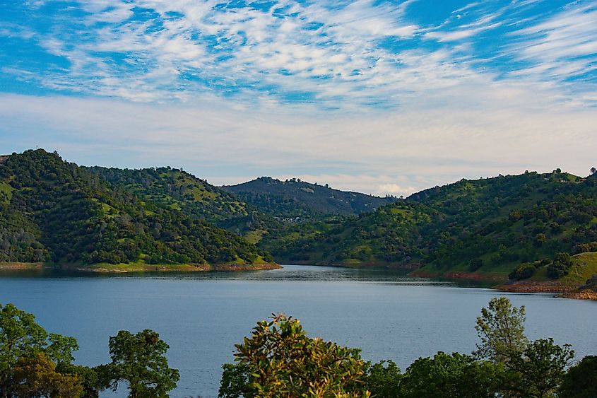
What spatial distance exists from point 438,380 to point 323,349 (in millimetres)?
29548

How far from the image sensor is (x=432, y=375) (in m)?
51.5

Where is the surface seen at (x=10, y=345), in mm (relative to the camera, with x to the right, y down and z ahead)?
(-25715, 13079, 59062)

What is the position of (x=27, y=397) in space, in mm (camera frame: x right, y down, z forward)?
(-23136, 16974, 56469)

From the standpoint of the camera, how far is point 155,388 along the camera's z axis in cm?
5916

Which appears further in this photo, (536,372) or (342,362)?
(536,372)

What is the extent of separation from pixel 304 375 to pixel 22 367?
1582 inches

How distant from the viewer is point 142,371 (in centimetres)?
5869

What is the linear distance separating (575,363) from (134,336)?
52357 mm

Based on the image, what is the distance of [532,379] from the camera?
4934cm

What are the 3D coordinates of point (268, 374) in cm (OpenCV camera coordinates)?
(-105, 605, 2280)

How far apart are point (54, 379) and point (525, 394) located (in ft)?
124

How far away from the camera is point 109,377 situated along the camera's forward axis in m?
58.7

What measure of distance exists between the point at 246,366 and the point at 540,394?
2300cm

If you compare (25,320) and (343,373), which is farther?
(25,320)

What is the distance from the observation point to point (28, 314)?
62.5 meters

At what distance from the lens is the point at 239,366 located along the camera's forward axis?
55.7 meters

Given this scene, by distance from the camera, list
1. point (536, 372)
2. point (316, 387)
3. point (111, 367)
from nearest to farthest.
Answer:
1. point (316, 387)
2. point (536, 372)
3. point (111, 367)

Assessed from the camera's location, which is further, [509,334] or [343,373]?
[509,334]

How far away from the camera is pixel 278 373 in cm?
2347

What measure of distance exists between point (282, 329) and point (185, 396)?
50.4 m

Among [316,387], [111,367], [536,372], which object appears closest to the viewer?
[316,387]

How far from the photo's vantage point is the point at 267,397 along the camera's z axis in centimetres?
2197
